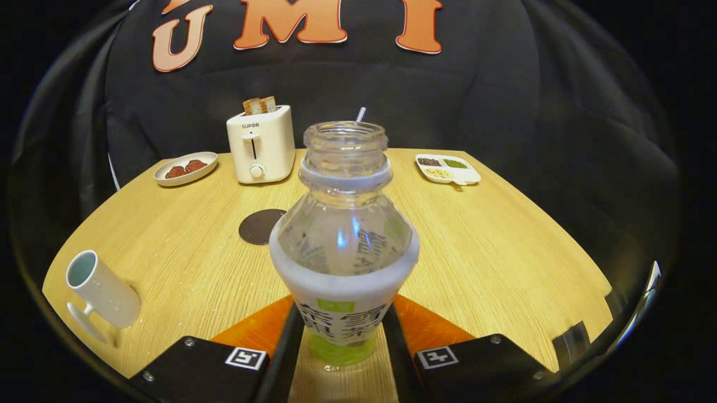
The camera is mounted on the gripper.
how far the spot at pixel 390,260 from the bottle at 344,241 About 1.9 cm.
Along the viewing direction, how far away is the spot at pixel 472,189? About 47.7 cm.
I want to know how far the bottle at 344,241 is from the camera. About 7.8 cm.
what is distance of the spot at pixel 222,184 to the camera About 47.1 cm.
